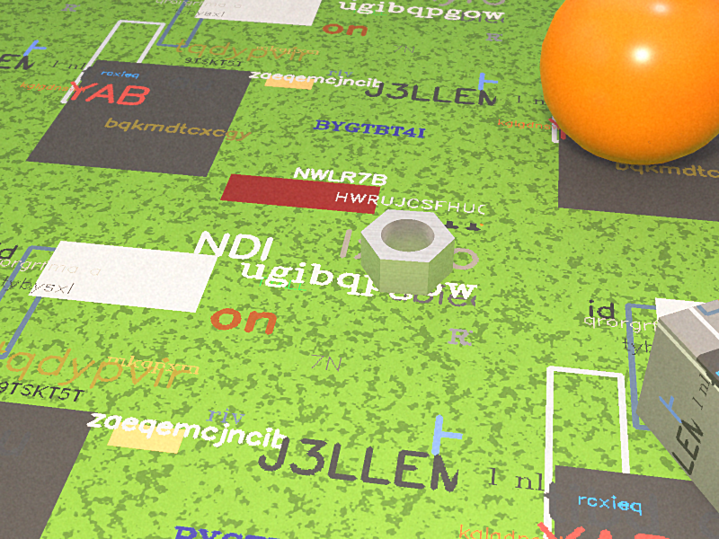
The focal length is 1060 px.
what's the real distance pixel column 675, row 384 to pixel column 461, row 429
roughly 5.8 centimetres
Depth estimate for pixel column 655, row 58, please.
roughly 34.2 centimetres
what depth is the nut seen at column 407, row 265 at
roughly 32.4 centimetres
